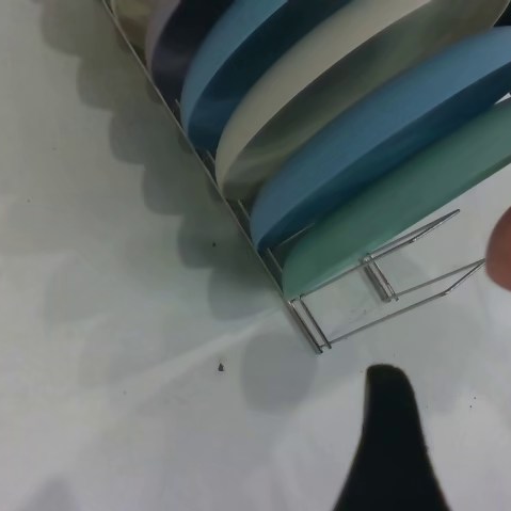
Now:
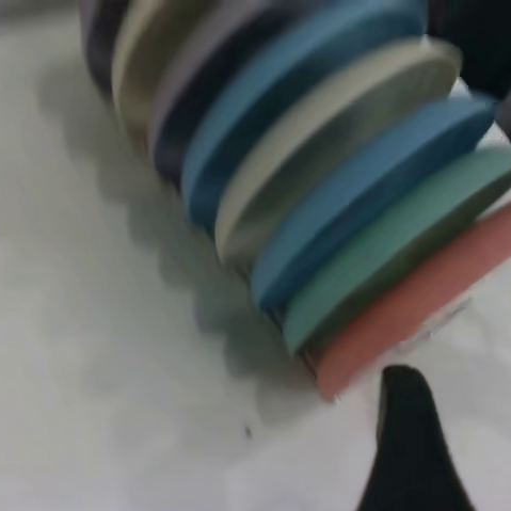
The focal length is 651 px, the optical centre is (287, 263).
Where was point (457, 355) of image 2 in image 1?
[442, 308]
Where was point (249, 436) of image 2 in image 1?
[224, 375]
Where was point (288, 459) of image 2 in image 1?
[265, 403]
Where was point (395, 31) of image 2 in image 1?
out of view
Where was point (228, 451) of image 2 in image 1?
[201, 389]
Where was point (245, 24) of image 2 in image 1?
out of view
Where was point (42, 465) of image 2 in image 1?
out of view
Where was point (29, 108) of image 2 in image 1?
out of view
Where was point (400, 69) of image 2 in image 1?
out of view
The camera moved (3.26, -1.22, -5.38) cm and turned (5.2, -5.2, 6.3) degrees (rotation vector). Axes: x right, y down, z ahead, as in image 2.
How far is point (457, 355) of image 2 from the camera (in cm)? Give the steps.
Same point in image 1: (442, 308)
Lens distortion: small
With the camera's turn undone = (442, 308) rotated by (-5.2, 5.2, -6.3) degrees = (515, 349)
Disparity in x = 515 - 457 = 58 px
Pixels from centre = 515 - 287 = 228 px
Depth = (focal length * move right - pixels from centre * move ahead) / disparity = (651 * 3.26 - 228 * (-5.38)) / 58 = (2122.26 - (-1226.64)) / 58 = 3348.9 / 58 = 57.7 cm
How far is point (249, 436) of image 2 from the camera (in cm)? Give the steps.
Same point in image 1: (224, 375)
Lens distortion: small
With the camera's turn undone = (224, 375) rotated by (-5.2, 5.2, -6.3) degrees = (299, 439)
Disparity in x = 299 - 249 = 50 px
Pixels from centre = 299 - 287 = 12 px
Depth = (focal length * move right - pixels from centre * move ahead) / disparity = (651 * 3.26 - 12 * (-5.38)) / 50 = (2122.26 - (-64.56)) / 50 = 2186.82 / 50 = 43.7 cm
